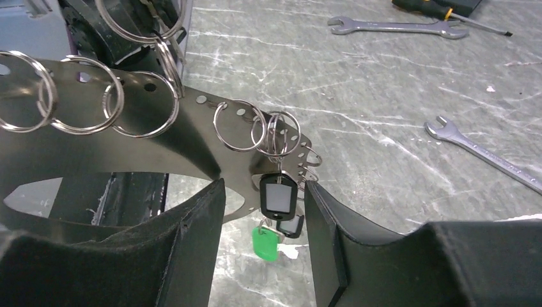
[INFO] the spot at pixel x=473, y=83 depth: 38.7 cm.
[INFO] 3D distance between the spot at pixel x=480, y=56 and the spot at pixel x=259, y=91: 34.5 cm.
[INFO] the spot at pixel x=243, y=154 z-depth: 15.2 cm.
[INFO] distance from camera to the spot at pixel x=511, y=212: 28.0 cm.
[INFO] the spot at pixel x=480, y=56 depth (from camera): 42.1 cm.
